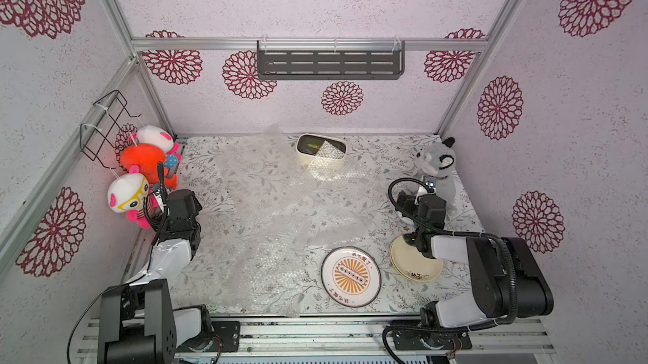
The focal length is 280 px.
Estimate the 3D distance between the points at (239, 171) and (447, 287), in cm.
79.8
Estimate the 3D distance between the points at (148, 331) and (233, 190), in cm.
65.6
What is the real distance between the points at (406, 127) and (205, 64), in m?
0.878
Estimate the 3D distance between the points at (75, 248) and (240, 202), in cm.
47.9
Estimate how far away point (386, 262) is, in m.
0.890
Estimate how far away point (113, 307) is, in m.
0.426
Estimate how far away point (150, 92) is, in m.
1.075
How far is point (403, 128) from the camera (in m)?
1.264
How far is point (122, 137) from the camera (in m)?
0.932
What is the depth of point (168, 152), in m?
1.012
